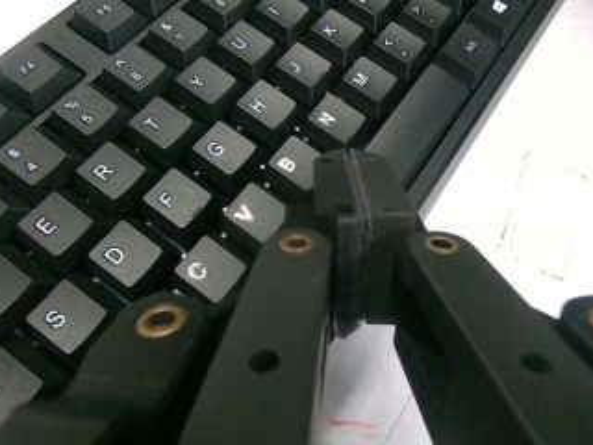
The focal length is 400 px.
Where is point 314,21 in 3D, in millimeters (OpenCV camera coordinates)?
(6, -68, 136)

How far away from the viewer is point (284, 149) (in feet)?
0.377

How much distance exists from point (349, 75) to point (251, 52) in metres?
0.031

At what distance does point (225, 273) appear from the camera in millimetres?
102

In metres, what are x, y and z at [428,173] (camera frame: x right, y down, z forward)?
(0.041, -0.015, 0.121)

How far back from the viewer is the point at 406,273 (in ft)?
0.255

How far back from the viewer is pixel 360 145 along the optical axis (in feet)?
0.401

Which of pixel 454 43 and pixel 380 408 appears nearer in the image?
pixel 380 408

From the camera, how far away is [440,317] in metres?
0.065

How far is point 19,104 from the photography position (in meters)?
0.119

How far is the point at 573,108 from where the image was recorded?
0.149 m

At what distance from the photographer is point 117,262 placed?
0.332 ft

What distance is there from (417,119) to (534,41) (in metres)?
0.084

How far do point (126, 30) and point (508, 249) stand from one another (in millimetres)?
141

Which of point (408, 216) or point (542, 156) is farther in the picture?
point (542, 156)

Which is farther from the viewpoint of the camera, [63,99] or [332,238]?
[63,99]

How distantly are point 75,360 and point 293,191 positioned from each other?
6.6 cm

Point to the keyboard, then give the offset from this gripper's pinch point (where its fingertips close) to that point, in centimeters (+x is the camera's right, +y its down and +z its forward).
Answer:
(156, 139), offset (-4.9, -1.8, 0.6)
